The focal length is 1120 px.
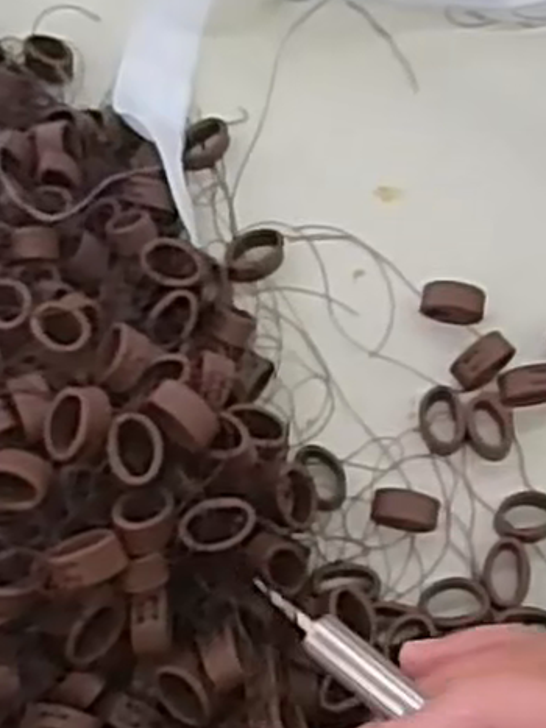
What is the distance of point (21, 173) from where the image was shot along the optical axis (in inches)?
14.72

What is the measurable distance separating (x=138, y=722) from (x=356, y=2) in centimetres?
27.1

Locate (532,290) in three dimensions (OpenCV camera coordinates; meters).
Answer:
(0.088, -0.025, 0.374)

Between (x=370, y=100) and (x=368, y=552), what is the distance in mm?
167

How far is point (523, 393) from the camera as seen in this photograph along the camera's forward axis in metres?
0.35

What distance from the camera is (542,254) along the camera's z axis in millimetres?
378

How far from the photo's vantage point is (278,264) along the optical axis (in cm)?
38.9

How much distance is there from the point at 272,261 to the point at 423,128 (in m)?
0.07

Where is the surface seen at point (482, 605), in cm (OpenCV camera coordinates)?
(6.4, 7.3, 33.4)

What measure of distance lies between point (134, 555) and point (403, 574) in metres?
0.09

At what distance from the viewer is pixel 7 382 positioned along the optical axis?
31.0 centimetres

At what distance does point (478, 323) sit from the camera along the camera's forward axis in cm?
37.0

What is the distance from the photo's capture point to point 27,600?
0.961 feet

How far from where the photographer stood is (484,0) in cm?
41.6

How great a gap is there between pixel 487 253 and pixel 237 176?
0.09m

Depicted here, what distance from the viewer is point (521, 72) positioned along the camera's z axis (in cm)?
40.6

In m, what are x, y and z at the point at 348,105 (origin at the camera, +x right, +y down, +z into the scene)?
(0.028, -0.095, 0.409)
